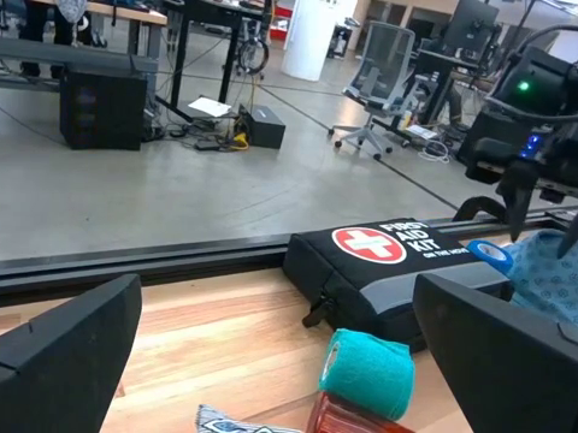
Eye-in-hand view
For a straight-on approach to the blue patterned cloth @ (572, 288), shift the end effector 333 millimetres right and 151 millimetres down.
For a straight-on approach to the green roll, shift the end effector 69 millimetres right and 122 millimetres down.
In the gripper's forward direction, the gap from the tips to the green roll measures 107 millimetres.
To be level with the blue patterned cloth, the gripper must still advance 262 millimetres.
